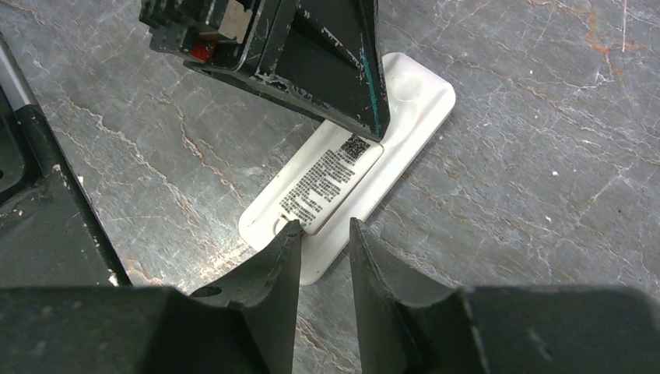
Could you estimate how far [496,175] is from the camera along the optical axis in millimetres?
182

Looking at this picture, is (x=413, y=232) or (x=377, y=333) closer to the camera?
(x=377, y=333)

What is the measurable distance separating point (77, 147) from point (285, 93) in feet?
0.518

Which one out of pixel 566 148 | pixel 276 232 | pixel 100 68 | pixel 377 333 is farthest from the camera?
pixel 100 68

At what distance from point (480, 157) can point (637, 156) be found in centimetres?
8.5

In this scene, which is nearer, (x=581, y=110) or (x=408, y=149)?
(x=408, y=149)

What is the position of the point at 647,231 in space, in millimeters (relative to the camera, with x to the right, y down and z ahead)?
(165, 22, 172)

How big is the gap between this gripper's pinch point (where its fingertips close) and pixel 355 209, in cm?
2.1

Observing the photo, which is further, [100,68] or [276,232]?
[100,68]

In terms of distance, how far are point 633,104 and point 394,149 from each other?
146 millimetres

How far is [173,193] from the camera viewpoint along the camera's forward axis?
18.6 cm

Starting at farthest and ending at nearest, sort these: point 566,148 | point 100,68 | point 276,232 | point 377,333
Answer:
1. point 100,68
2. point 566,148
3. point 276,232
4. point 377,333

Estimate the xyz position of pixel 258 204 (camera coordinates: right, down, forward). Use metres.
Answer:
(-0.034, 0.008, 0.166)

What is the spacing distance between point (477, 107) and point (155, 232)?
19.3cm

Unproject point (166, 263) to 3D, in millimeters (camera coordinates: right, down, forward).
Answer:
(-85, 40, 176)

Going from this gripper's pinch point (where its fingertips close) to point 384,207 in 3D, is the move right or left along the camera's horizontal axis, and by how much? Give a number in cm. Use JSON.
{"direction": "right", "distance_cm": 3.1}

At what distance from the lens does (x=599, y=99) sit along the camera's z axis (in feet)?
0.630

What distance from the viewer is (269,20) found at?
0.093m

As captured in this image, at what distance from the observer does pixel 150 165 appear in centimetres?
19.1

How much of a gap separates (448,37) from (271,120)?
0.121m

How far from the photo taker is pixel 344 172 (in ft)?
0.534

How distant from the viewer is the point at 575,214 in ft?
0.576

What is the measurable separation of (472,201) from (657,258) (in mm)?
94

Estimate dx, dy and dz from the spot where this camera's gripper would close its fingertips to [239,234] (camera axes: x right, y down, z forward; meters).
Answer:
(-0.046, 0.007, 0.029)

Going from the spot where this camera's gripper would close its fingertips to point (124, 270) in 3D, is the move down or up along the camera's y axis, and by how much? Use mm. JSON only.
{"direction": "down", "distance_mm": 27}

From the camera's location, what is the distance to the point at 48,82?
0.684ft

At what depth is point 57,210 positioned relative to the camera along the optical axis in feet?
0.606
